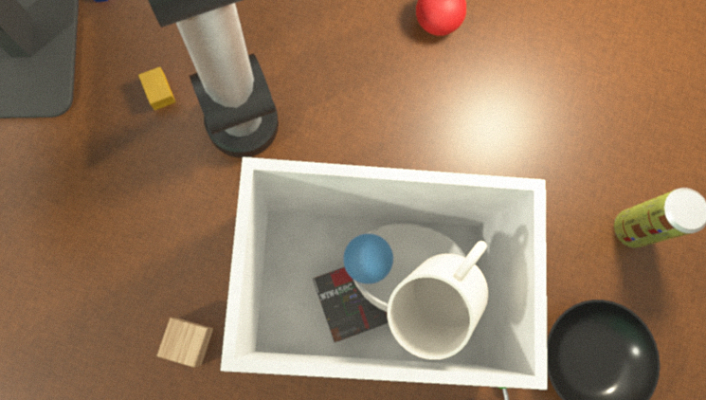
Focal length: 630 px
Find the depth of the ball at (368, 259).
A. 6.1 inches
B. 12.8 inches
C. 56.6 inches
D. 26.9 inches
D
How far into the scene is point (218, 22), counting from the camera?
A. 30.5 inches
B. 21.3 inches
B
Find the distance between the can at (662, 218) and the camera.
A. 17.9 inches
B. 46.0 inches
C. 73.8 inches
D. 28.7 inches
D
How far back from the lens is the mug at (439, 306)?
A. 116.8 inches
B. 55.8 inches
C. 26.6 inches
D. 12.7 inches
C
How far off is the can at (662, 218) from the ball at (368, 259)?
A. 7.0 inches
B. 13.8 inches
B
